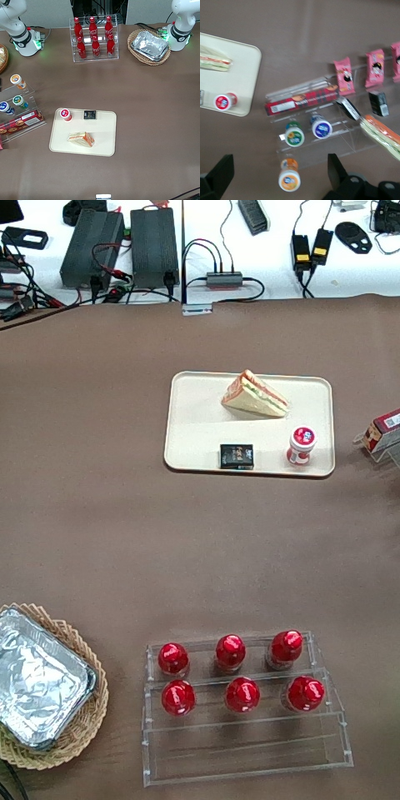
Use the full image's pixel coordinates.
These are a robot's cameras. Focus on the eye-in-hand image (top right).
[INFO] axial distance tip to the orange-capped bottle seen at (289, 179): 0.23m
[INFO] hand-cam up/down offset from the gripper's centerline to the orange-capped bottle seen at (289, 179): Down: 0.18m
